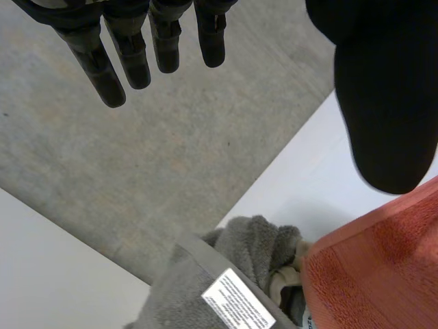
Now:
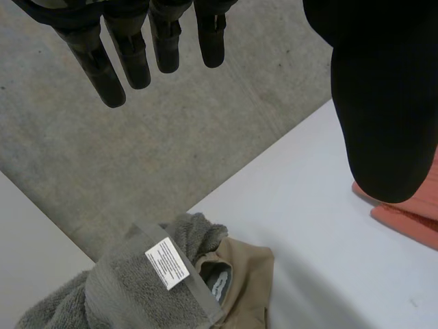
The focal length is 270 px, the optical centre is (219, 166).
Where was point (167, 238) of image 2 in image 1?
[229, 270]
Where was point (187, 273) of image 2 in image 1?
[272, 320]
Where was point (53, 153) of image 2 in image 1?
[74, 174]
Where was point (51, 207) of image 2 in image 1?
[86, 231]
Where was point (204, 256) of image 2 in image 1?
[279, 273]
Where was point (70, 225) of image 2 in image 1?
[111, 247]
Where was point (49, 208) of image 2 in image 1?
[84, 233]
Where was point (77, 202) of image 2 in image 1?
[112, 221]
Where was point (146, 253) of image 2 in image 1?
[204, 295]
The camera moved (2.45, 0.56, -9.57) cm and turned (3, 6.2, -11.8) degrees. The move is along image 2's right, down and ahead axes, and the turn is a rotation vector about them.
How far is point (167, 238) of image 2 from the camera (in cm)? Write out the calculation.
Same point in image 1: (229, 270)
Lens distortion: small
With the camera's turn undone = (229, 270) rotated by (-3, -6.2, 11.8) degrees = (176, 284)
Shift in y = 284 - 238 = 46 px
Pixels from centre = 284 - 166 = 118 px
Depth = (focal length × move down - pixels from centre × move ahead) / shift = (270 × 0.56 - 118 × (-9.57)) / 46 = (151.2 - (-1129.26)) / 46 = 1280.46 / 46 = 27.8 cm
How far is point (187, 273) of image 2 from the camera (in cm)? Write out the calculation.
Same point in image 1: (272, 320)
Lens distortion: small
With the camera's turn undone = (272, 320) rotated by (-3, -6.2, 11.8) degrees = (209, 343)
Shift in y = 343 - 273 = 70 px
Pixels from centre = 343 - 166 = 177 px
Depth = (focal length × move down - pixels from centre × move ahead) / shift = (270 × 0.56 - 177 × (-9.57)) / 70 = (151.2 - (-1693.89)) / 70 = 1845.09 / 70 = 26.4 cm
